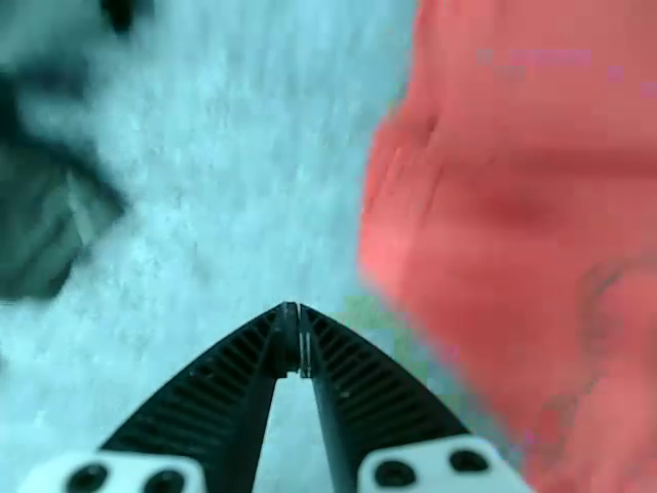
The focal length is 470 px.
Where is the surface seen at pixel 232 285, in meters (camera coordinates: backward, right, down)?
(-0.184, -0.033, 0.017)

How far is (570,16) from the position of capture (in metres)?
0.14

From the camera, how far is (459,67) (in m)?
0.15

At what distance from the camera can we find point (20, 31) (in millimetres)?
135

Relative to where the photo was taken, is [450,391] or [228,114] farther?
[450,391]

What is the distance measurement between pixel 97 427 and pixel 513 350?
196 millimetres

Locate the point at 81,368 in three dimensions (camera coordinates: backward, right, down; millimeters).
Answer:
(-207, -104, 56)

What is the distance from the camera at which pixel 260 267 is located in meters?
0.18

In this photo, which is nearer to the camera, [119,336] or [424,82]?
[424,82]

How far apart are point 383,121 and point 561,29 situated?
58 mm

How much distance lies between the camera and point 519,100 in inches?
5.93

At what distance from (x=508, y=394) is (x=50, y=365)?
203 mm

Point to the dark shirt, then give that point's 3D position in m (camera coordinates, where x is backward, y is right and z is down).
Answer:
(46, 226), at (-0.167, -0.096, -0.005)

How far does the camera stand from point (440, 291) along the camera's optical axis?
183 mm

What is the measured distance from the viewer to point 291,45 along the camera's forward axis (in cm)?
14.6

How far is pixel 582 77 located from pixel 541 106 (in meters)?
0.01

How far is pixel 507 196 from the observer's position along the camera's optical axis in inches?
6.53

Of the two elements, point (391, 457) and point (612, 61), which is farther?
point (612, 61)
